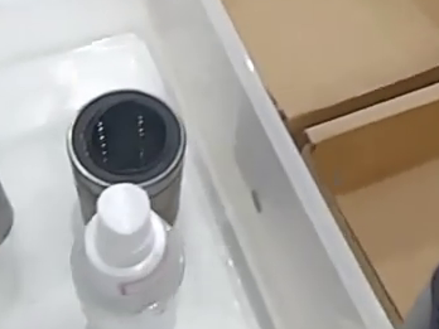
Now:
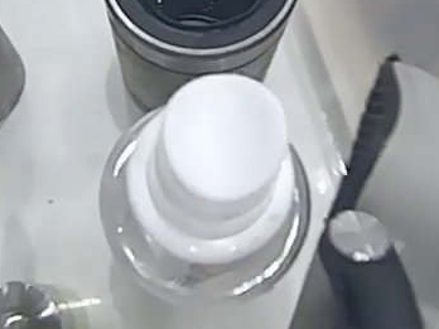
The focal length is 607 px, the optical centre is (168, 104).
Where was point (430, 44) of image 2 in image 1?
[271, 180]
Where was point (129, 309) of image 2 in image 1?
out of view
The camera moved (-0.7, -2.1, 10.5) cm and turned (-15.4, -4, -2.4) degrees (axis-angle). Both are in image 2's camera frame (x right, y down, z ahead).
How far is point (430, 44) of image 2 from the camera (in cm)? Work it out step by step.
Same point in image 1: (271, 180)
Lens distortion: too large to triangulate
Depth by eye ≈ 14.6 cm
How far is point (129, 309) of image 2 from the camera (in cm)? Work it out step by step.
Same point in image 1: out of view, so can't triangulate
Depth by eye ≈ 19.7 cm
